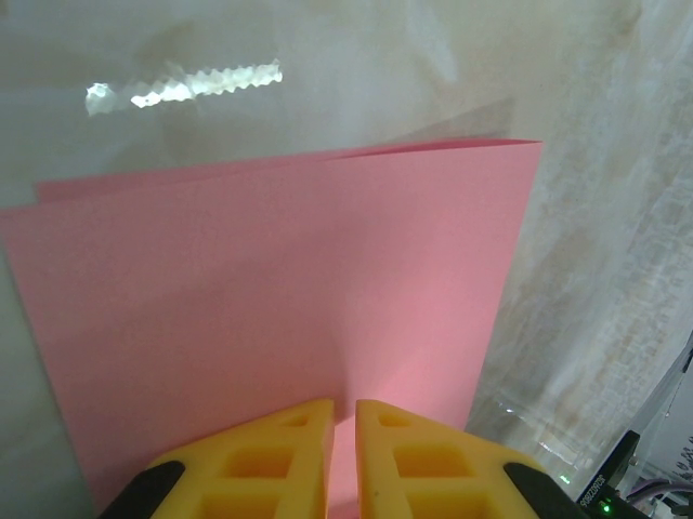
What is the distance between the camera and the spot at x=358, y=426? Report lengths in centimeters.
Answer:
approx. 8.0 centimeters
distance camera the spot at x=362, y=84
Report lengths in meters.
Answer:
approx. 0.069 meters
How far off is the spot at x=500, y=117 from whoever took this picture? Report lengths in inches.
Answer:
approx. 3.8 inches
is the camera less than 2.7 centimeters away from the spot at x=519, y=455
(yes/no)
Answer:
no
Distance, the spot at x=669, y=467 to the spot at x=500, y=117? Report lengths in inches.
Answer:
approx. 31.0 inches
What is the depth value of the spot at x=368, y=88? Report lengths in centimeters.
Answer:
approx. 7.0 centimeters
